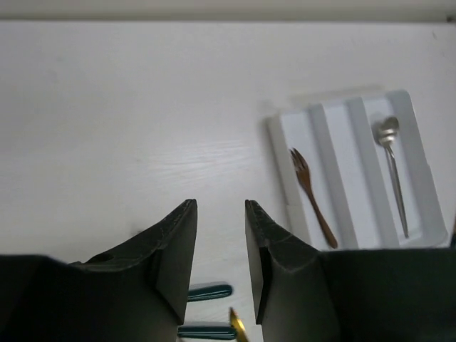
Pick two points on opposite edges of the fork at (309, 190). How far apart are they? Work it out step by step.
Actual size ≈ 16.1 cm
Edges: (293, 148), (331, 246)
Apparent size = √((331 − 293)² + (246 − 148)²) = 105 px
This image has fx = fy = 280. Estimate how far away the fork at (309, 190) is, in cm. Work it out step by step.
Distance = focal length × actual size ÷ apparent size = 280 × 16.1 ÷ 105 = 42.9 cm
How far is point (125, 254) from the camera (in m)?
0.077
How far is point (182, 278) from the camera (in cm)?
11.0
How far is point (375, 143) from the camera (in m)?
0.481
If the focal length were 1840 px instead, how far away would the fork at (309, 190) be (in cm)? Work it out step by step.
Distance = focal length × actual size ÷ apparent size = 1840 × 16.1 ÷ 105 = 282.1 cm
